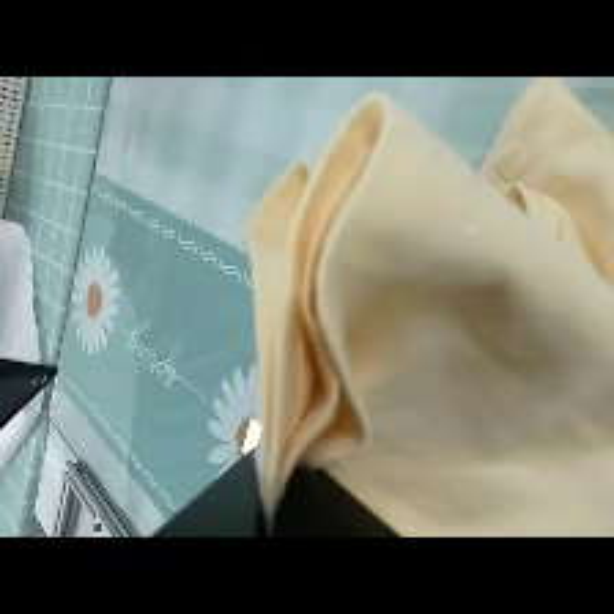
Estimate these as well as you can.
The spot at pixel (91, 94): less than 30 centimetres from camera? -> no
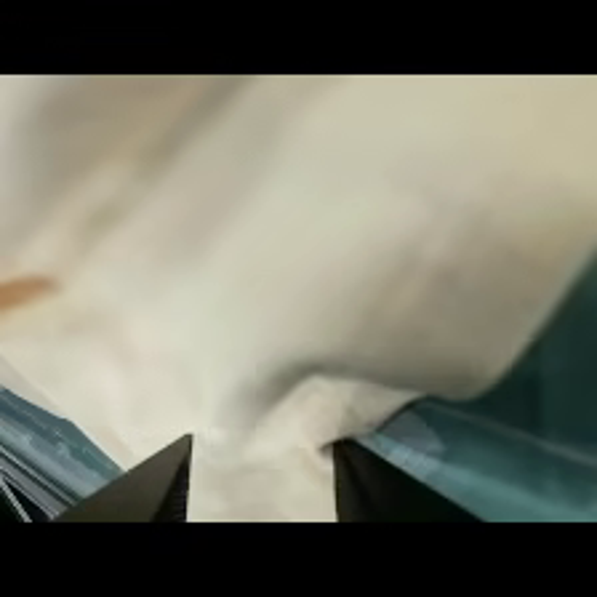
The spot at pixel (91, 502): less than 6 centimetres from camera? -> no
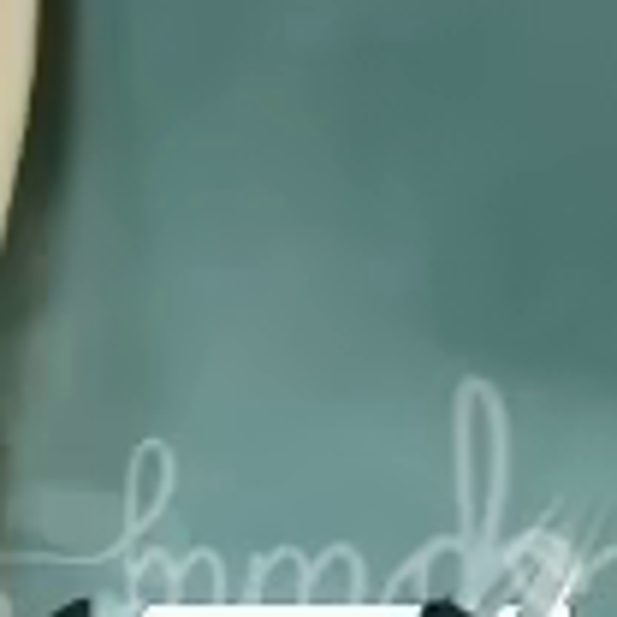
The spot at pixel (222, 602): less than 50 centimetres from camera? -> yes
